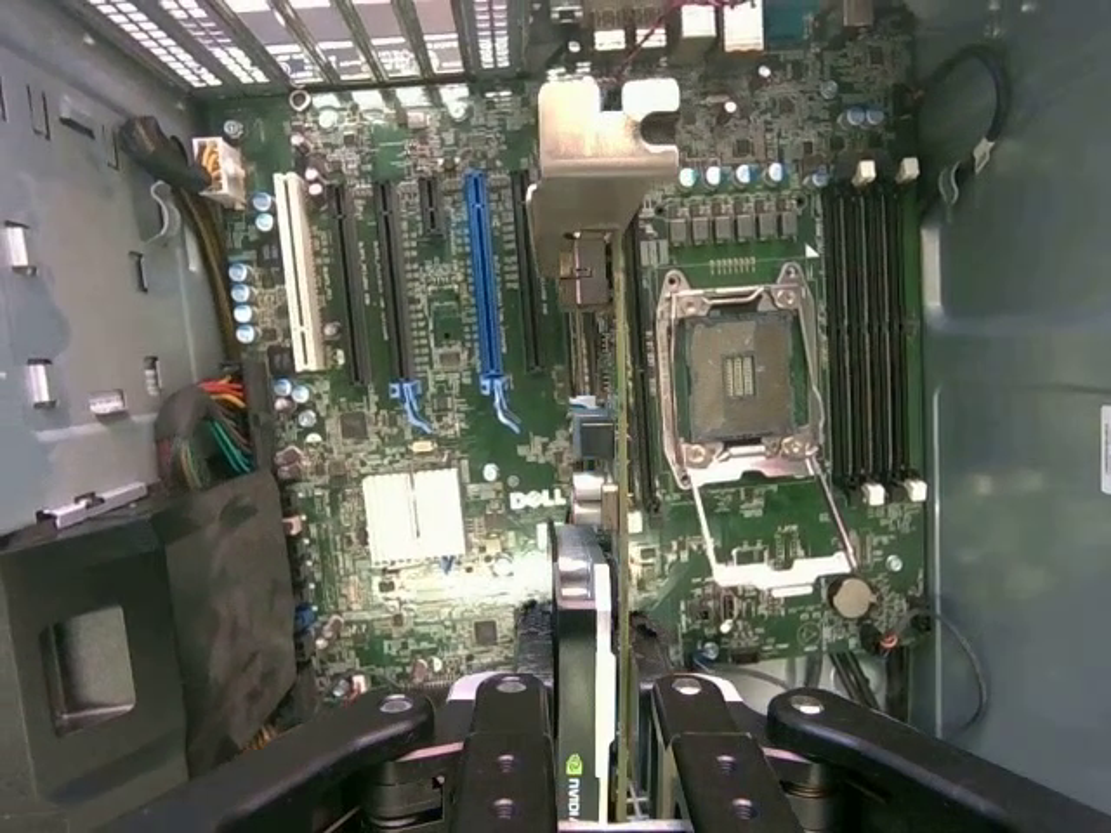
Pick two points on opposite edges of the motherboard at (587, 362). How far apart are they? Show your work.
True size ≈ 31.0 cm
Endpoints: (251, 402), (919, 323)
Apparent size = sqrt((919 - 251)^2 + (402 - 323)^2) = 673 px
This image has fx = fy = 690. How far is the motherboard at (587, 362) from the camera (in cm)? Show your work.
Distance = focal length * true size / apparent size = 690 * 31.0 / 673 = 31.8 cm
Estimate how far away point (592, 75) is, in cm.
30.6
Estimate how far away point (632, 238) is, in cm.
31.5
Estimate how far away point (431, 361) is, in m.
0.317
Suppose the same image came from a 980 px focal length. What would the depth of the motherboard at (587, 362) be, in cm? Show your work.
Distance = focal length * true size / apparent size = 980 * 31.0 / 673 = 45.1 cm
